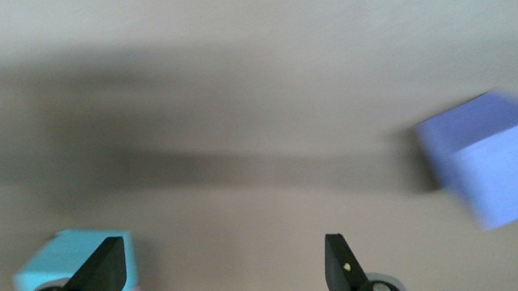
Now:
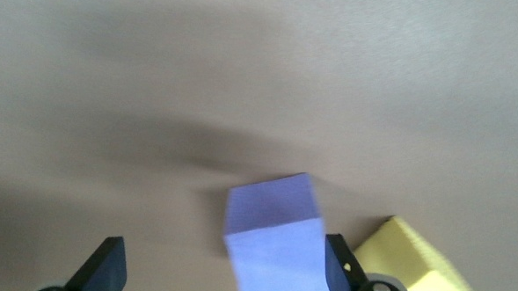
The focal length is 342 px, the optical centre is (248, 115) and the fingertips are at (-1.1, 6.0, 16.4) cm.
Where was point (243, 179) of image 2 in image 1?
[425, 114]
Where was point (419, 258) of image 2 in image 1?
out of view
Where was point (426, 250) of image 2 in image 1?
out of view
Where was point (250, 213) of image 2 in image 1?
[462, 132]
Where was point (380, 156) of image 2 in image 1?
out of view
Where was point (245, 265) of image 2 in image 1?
[480, 177]
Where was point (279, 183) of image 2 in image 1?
[467, 106]
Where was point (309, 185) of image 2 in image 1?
[502, 99]
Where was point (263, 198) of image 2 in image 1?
[463, 120]
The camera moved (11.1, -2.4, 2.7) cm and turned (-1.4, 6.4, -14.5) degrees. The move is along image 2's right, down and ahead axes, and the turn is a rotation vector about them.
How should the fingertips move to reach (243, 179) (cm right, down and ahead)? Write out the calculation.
Match in image 1: (425, 114)
Lens distortion: small
Without the rotation = (425, 114) rotated by (1.4, -6.4, 14.5) degrees = (375, 143)
Shift in x = 375 - 243 = 132 px
Pixels from centre = 375 - 248 = 127 px
Depth = (focal length · move right - pixels from centre · move ahead) / shift = (342 · 11.1 - 127 · 2.7) / 132 = (3796.2 - 342.9) / 132 = 3453.3 / 132 = 26.2 cm
Right of the camera = (x - centre x) · depth / focal length = (243 - 248) · 26.2 / 342 = -0.4 cm
Down from the camera = (y - centre y) · depth / focal length = (179 - 115) · 26.2 / 342 = 4.9 cm
Offset = (right, down, depth) - fingertips = (-0.4, 4.9, 26.2) - (-1.1, 6.0, 16.4) = (0.7, -1.1, 9.8) cm
Would the fingertips close on that exact spot? no
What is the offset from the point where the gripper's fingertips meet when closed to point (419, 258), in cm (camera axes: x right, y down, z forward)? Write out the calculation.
Match in image 1: out of view, so can't triangulate
Depth ≈ 21.4 cm
Right of the camera ≈ 10.9 cm
Down from the camera ≈ 9.1 cm
Offset = (right, down, depth) - fingertips = (10.9, 9.1, 21.4) - (-1.1, 6.0, 16.4) = (12.0, 3.1, 5.0) cm
Would the fingertips close on that exact spot? no
